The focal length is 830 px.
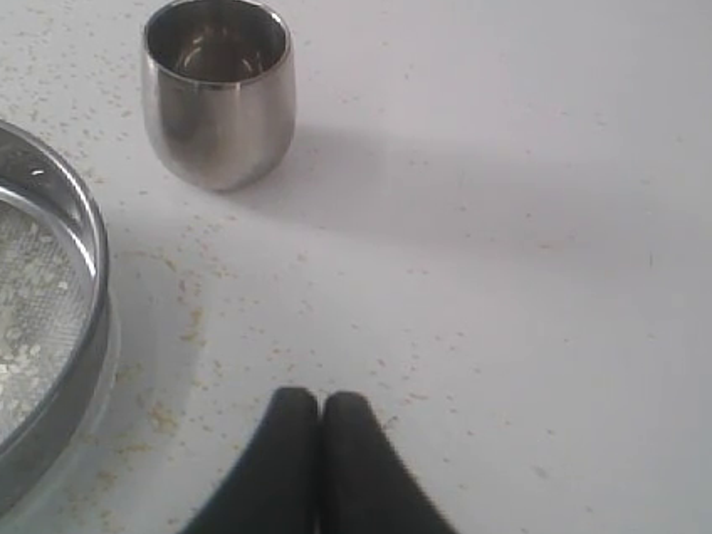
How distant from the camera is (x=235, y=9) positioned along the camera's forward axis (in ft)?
1.27

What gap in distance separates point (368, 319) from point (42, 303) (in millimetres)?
144

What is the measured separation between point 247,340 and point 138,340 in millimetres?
47

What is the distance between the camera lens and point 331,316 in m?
0.37

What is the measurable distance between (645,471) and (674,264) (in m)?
0.11

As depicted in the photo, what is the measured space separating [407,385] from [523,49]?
246 mm

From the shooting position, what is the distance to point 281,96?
0.37 metres

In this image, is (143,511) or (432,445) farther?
(432,445)

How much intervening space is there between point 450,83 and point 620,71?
103mm

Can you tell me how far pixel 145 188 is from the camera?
0.41 m

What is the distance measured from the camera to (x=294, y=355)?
14.09 inches

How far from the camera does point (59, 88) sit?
44.6 cm

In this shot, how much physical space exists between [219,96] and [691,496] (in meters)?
0.25

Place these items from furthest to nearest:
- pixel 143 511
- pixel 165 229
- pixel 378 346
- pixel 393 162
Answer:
1. pixel 393 162
2. pixel 165 229
3. pixel 378 346
4. pixel 143 511

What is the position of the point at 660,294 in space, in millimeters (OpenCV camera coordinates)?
(142, 13, 395)

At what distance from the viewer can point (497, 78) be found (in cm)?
48.2

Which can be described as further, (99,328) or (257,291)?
(257,291)

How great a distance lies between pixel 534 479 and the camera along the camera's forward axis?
1.097ft

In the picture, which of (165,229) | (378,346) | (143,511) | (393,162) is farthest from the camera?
(393,162)

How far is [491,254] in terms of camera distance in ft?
1.32

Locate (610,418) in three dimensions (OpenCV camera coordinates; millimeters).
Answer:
(105, 63, 353)

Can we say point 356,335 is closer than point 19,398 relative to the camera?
No

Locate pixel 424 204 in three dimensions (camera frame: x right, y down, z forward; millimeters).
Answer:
(34, -32, 417)
